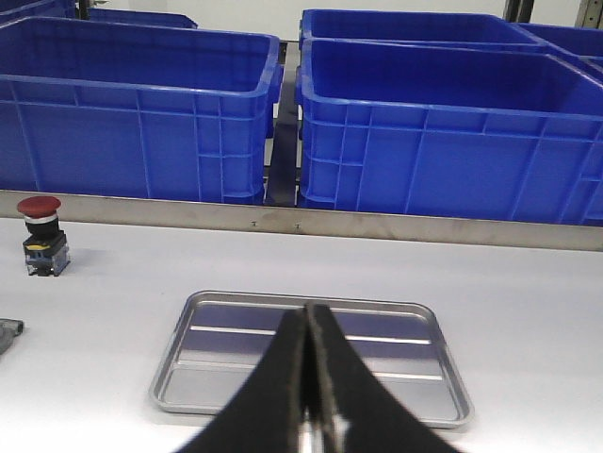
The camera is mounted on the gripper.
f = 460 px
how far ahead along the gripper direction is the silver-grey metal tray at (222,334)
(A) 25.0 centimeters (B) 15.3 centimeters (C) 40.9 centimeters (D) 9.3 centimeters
(A) 25.0 centimeters

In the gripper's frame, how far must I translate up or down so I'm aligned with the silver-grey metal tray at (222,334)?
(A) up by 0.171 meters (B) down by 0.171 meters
(B) down by 0.171 meters

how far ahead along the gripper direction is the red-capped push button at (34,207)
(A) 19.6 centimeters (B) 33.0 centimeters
(B) 33.0 centimeters

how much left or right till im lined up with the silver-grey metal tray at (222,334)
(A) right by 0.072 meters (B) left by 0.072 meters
(B) left by 0.072 meters

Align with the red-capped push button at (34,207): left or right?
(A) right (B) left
(B) left

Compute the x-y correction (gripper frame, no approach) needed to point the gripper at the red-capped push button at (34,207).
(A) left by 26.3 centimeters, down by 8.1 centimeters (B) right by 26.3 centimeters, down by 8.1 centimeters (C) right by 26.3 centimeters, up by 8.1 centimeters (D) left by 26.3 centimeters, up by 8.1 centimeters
(A) left by 26.3 centimeters, down by 8.1 centimeters

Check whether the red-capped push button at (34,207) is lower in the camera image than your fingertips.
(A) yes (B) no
(B) no

